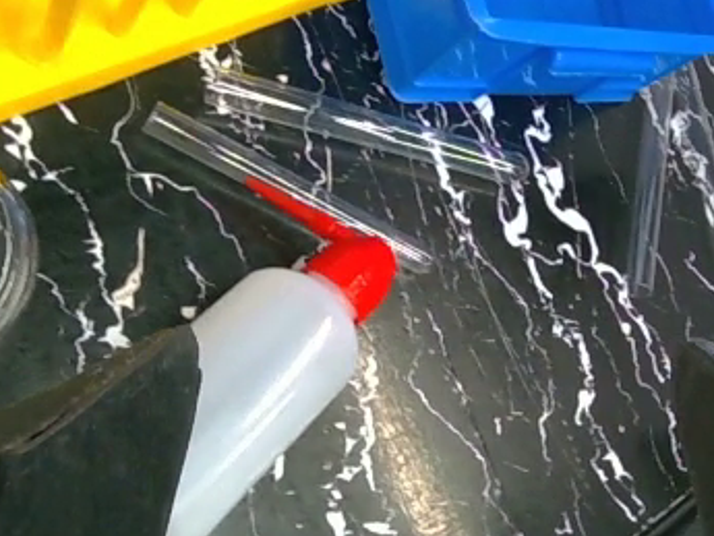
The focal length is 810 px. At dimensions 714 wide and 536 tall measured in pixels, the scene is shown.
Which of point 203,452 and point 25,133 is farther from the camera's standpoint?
point 25,133

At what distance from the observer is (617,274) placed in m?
0.47

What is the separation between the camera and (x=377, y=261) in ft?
1.14

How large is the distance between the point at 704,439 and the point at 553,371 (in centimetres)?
30.8

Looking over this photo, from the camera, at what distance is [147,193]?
13.81 inches

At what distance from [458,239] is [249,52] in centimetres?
14.0

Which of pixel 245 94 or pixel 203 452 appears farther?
pixel 245 94

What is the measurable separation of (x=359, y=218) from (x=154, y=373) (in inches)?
10.56

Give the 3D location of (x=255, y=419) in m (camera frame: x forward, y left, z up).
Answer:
(0.293, 0.035, -0.053)

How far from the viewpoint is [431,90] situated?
0.42m

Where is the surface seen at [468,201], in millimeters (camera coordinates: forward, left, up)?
(431, -61, 36)

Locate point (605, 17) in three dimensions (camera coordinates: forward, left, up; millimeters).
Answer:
(514, -164, 166)

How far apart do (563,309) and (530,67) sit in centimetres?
13.5

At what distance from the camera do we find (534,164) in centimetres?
46.2

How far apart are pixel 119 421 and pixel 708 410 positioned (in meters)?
0.09

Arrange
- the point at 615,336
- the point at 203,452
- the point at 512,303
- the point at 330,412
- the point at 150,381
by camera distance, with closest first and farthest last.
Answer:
the point at 150,381
the point at 203,452
the point at 330,412
the point at 512,303
the point at 615,336

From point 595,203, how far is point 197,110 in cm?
24.3

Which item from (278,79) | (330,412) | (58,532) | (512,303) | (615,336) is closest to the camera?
(58,532)

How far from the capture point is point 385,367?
1.256 feet

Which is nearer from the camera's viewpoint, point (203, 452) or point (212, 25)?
point (203, 452)

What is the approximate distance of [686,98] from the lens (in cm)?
54.9

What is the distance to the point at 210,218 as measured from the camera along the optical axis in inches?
14.21

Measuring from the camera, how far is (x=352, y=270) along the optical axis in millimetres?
338
